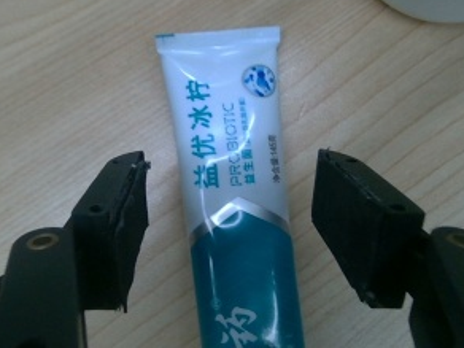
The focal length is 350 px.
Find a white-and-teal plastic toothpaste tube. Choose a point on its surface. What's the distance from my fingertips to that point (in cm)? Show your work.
Where the fingertips would meet: at (224, 180), depth ≈ 11.4 cm
White-and-teal plastic toothpaste tube: at (220, 64), depth ≈ 12.4 cm
Forward = object depth - fingertip depth = 12.4 - 11.4 = 1.0 cm
Right of the fingertips ≈ -0.1 cm
Down from the fingertips ≈ -4.1 cm
Distance = sqrt(forward^2 + right^2 + down^2) = sqrt(1.0^2 + (-0.1)^2 + (-4.1)^2) = 4.2 cm
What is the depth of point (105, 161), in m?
0.138
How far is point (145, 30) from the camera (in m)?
0.140
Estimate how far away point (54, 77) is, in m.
0.142
